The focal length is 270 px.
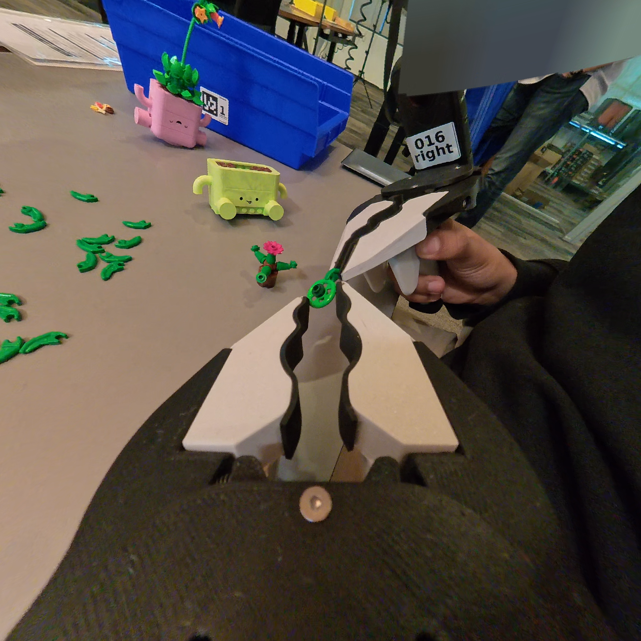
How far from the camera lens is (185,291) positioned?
0.198 meters

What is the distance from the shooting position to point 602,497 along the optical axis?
116mm

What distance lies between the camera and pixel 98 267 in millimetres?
188

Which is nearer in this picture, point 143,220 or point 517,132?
point 143,220

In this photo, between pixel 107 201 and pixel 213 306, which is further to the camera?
pixel 107 201

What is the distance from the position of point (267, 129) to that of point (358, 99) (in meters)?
4.880

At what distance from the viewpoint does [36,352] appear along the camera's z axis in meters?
0.144

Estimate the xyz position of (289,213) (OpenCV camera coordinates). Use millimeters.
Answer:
(-35, -124, 312)

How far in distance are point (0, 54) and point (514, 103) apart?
6.637 feet

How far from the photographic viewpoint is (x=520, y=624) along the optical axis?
0.038 metres

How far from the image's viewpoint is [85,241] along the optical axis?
19.5 cm

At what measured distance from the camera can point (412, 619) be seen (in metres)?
0.038

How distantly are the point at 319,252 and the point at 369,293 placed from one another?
0.224ft

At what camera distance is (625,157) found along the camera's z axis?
11.910 ft

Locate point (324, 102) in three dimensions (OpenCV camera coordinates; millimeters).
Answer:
(7, -388, 479)

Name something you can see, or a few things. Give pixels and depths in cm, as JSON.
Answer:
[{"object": "plant", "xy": [171, 111], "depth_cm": 29.4}, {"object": "blue bin", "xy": [263, 86], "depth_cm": 32.5}, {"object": "table", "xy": [156, 346], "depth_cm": 16.6}]

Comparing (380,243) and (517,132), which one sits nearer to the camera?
(380,243)

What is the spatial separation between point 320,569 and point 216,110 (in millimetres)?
476
